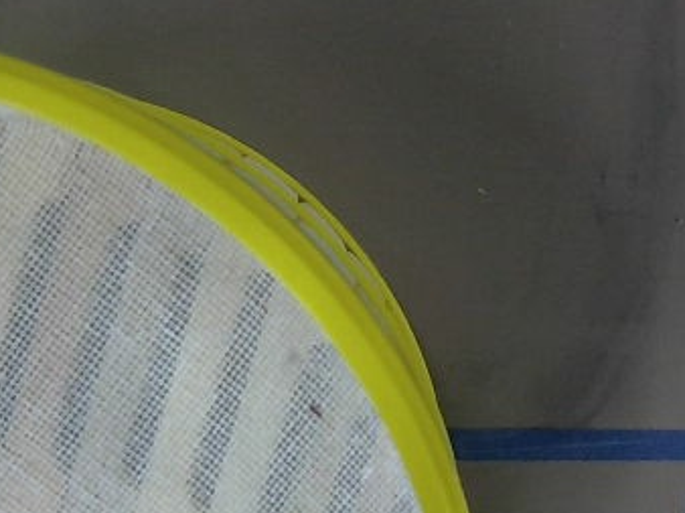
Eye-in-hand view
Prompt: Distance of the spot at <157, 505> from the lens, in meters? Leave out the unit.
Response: 0.190

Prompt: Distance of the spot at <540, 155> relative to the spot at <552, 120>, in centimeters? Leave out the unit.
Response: 1.0

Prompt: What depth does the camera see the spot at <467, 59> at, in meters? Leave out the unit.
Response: 0.260

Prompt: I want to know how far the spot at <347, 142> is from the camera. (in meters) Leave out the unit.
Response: 0.263

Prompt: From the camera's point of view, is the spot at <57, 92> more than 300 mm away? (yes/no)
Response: no

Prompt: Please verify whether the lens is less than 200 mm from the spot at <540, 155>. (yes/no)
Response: no

